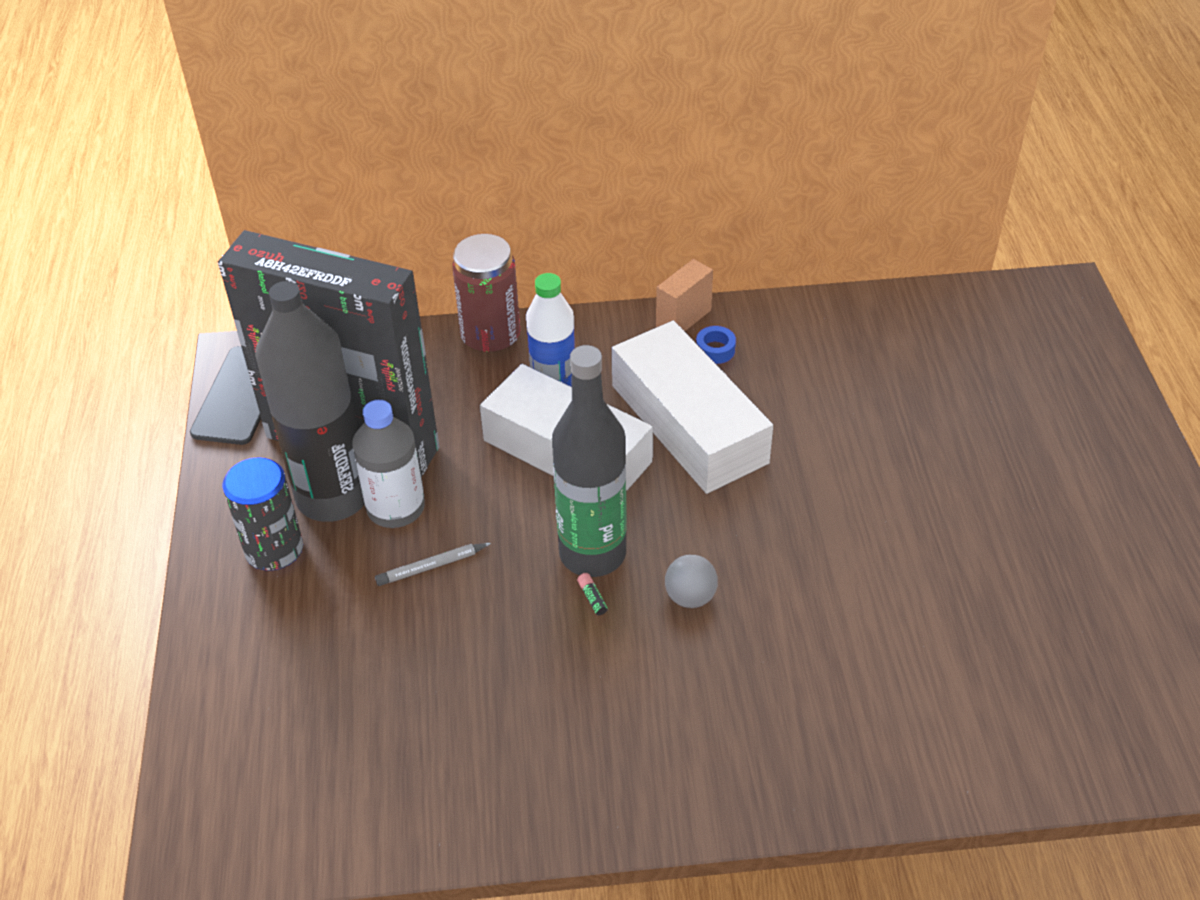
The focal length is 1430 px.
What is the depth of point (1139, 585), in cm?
155.7
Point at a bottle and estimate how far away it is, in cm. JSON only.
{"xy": [310, 406], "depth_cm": 150.1}
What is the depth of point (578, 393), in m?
1.401
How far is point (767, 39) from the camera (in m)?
2.001
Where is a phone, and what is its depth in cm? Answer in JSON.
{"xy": [229, 405], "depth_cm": 175.6}
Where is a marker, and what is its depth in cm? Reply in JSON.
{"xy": [429, 563], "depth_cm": 158.1}
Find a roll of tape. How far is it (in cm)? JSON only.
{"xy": [717, 337], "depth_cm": 182.3}
